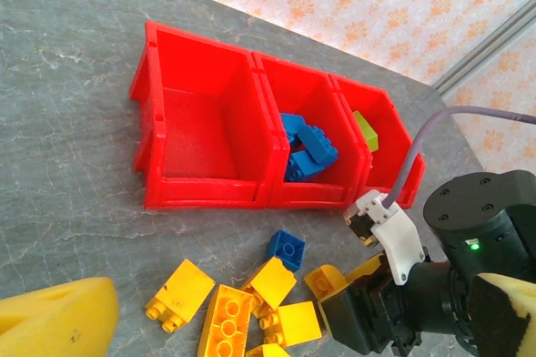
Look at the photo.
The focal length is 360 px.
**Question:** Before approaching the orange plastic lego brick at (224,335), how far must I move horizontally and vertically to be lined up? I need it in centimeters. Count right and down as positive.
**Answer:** (-5.1, +17.4)

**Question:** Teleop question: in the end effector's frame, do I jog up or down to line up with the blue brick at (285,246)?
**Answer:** down

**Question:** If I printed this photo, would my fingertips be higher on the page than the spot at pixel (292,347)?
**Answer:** yes

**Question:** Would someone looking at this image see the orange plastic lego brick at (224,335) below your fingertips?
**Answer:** yes

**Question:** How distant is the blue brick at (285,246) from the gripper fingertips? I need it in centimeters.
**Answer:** 27.4

